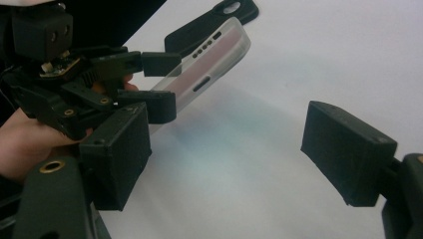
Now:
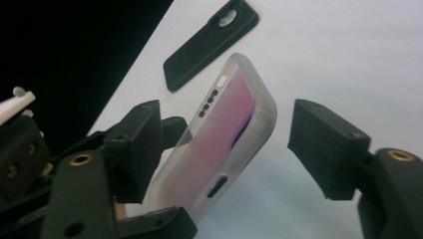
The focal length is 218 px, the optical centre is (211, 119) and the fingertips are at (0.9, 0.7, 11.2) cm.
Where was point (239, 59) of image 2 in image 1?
[236, 22]
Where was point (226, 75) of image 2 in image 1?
[223, 31]
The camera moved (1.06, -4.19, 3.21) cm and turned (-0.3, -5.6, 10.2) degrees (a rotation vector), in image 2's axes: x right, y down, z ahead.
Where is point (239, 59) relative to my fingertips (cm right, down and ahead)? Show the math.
Same point in image 1: (236, 22)
Lens distortion: small
Without the rotation = (236, 22) rotated by (0.3, 5.6, -10.2) degrees = (240, 15)
Disparity in y = 15 - 59 = -44 px
Pixels from centre = 15 - 119 = -104 px
Depth = (focal length × move down - pixels from centre × move ahead) / disparity = (218 × (-4.19) - (-104) × 3.21) / (-44) = (-913.42 - (-333.84)) / (-44) = -579.58 / (-44) = 13.2 cm
Right of the camera = (x - centre x) × depth / focal length = (239 - 211) × 13.2 / 218 = 1.7 cm
Down from the camera = (y - centre y) × depth / focal length = (59 - 119) × 13.2 / 218 = -3.6 cm
Offset = (right, down, depth) - fingertips = (1.7, -3.6, 13.2) - (0.9, 0.7, 11.2) = (0.8, -4.3, 2.0) cm
Between the fingers? no
